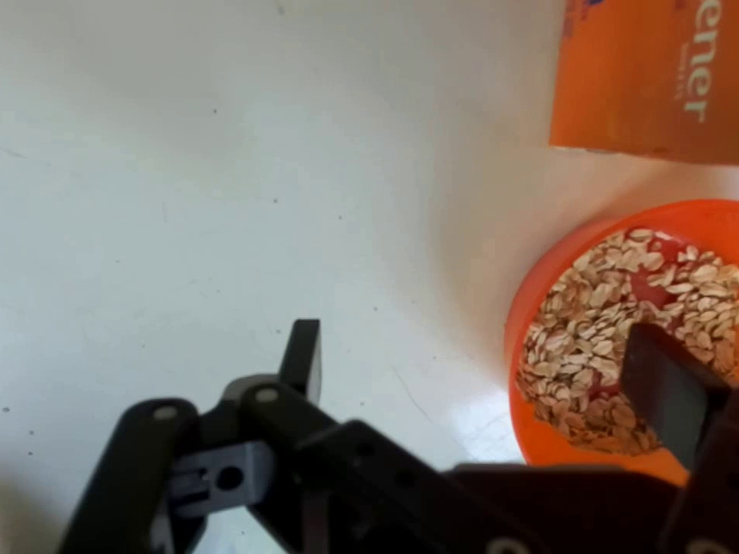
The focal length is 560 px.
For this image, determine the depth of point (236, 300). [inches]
9.0 inches
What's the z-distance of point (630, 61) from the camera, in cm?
14.5 centimeters
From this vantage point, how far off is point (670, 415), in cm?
13.7 centimeters
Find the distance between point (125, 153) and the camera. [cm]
21.3 centimeters
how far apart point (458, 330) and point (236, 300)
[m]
0.092 meters
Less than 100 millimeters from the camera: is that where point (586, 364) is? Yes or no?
no
